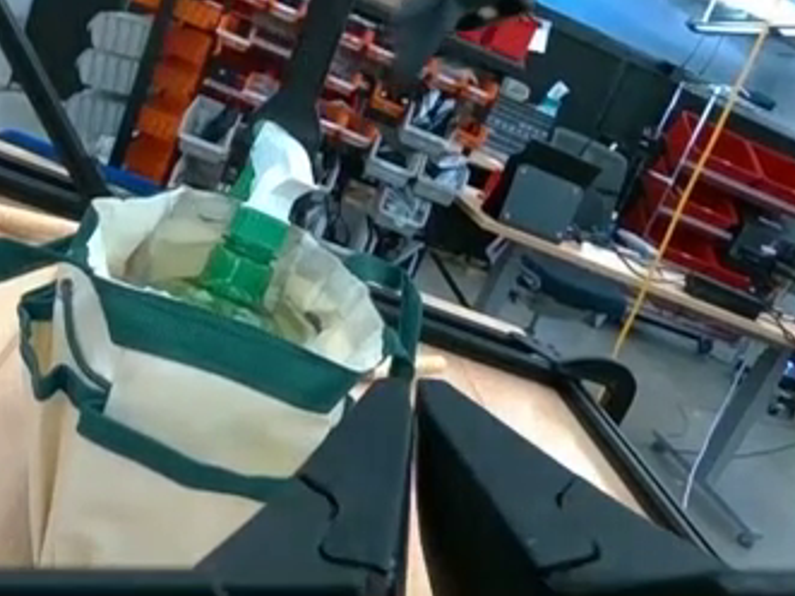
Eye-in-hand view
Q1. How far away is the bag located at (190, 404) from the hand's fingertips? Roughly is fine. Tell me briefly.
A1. Measured from the fingertips, the bag located at (190, 404) is 6 inches away.

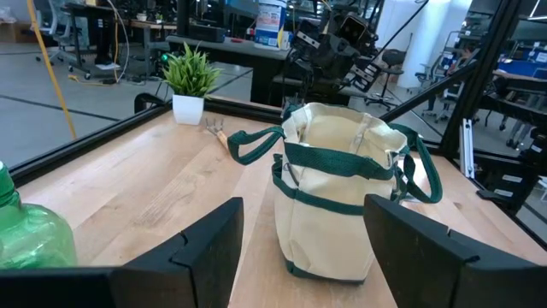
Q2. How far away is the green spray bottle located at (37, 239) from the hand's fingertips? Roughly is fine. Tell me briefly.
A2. Measured from the fingertips, the green spray bottle located at (37, 239) is 8 inches away.

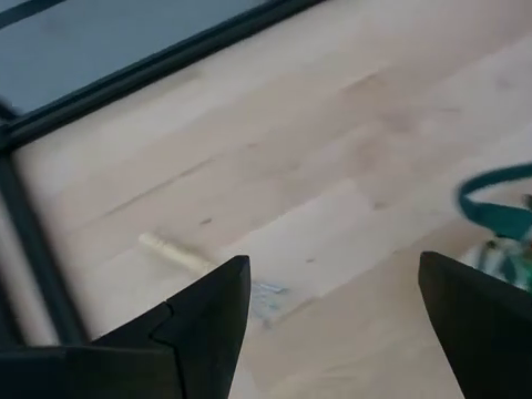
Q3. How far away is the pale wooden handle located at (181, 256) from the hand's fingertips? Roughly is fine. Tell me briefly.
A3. Measured from the fingertips, the pale wooden handle located at (181, 256) is 12 inches away.

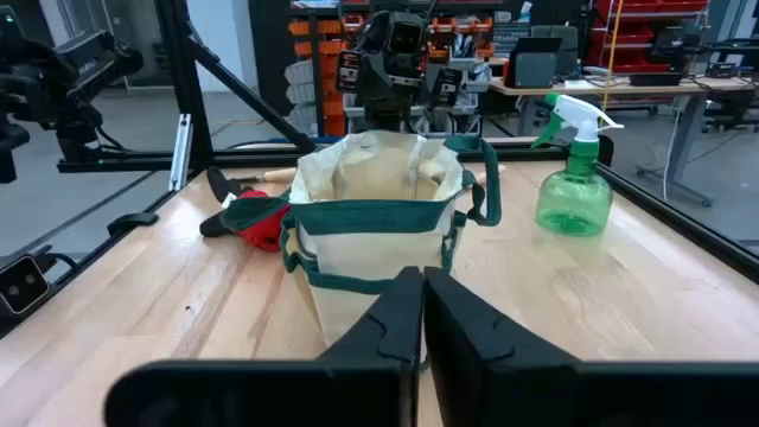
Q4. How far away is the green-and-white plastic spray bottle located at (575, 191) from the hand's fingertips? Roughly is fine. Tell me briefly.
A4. Measured from the fingertips, the green-and-white plastic spray bottle located at (575, 191) is 17 inches away.

